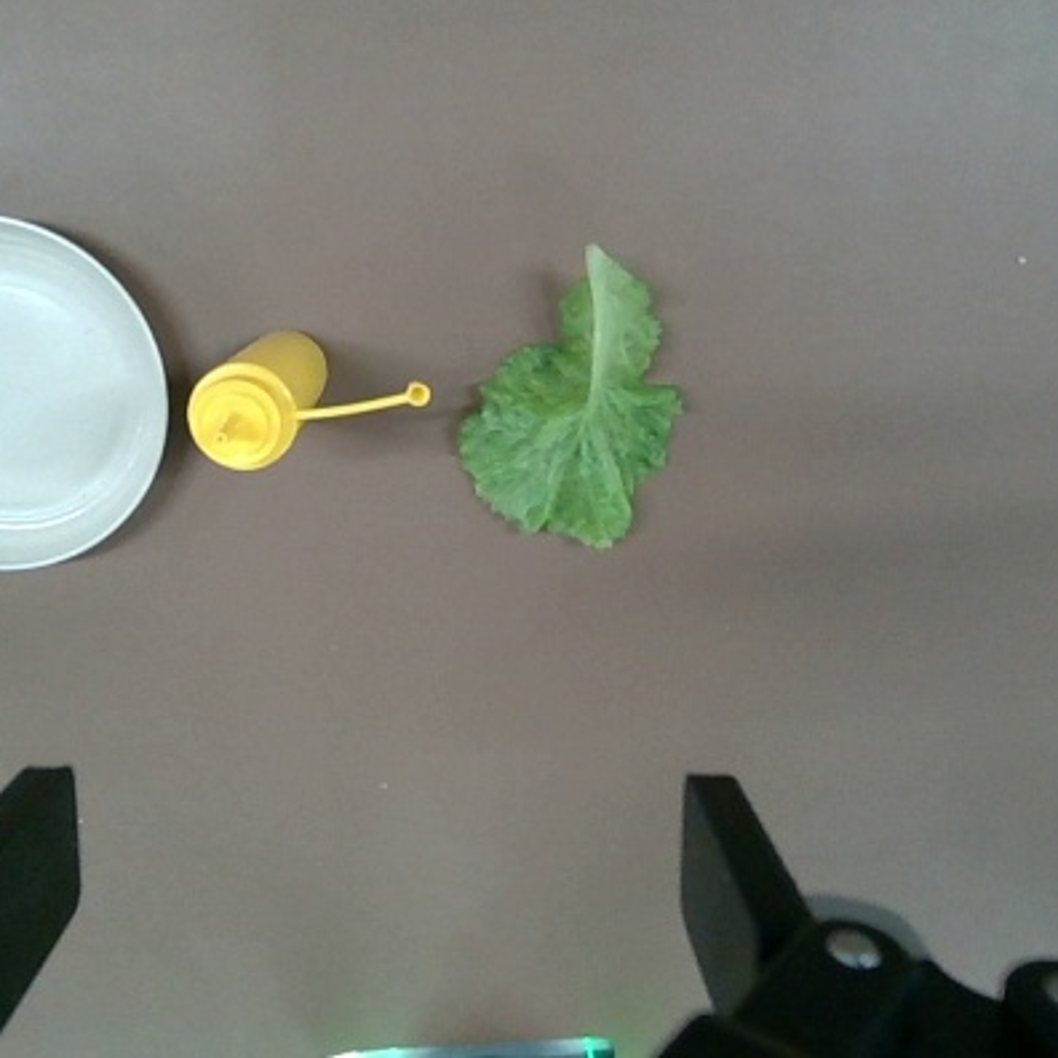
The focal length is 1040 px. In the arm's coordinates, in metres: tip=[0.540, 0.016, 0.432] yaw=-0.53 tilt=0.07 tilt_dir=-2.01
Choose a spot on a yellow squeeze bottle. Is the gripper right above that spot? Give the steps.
Yellow squeeze bottle: pixel (255, 412)
Spot straight below the gripper: (425, 403)
Gap right in the picture: about -0.070 m
Gap up in the picture: about 0.015 m
Picture right, in the arm's axes = (cos(yaw), sin(yaw)) = (cos(-0.53), sin(-0.53)) = (0.863, -0.506)
Picture up, in the arm's axes = (-sin(yaw), cos(yaw)) = (0.506, 0.863)
Move = gap right * picture right + gap up * picture up = -0.070 * (0.863, -0.506) + 0.015 * (0.506, 0.863) = (-0.053, 0.048) m
Goal = tip + move = (0.540, 0.016) + (-0.053, 0.048) = (0.487, 0.064) m
Length of the move = sqrt((-0.053)^2 + 0.048^2) = 0.072 m
Lined up (within 0.02 m)? 0.072 >= 0.02, so no
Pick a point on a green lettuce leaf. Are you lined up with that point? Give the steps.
Green lettuce leaf: pixel (573, 418)
Spot straight below the gripper: (425, 403)
Gap right in the picture: about 0.081 m
Gap up in the picture: about -0.014 m
Picture right, in the arm's axes = (cos(yaw), sin(yaw)) = (cos(-0.53), sin(-0.53)) = (0.863, -0.506)
Picture up, in the arm's axes = (-sin(yaw), cos(yaw)) = (0.506, 0.863)
Move = gap right * picture right + gap up * picture up = 0.081 * (0.863, -0.506) + (-0.014) * (0.506, 0.863) = (0.063, -0.053) m
Goal = tip + move = (0.540, 0.016) + (0.063, -0.053) = (0.603, -0.037) m
Length of the move = sqrt(0.063^2 + (-0.053)^2) = 0.082 m
Lined up (within 0.02 m)? 0.082 >= 0.02, so no
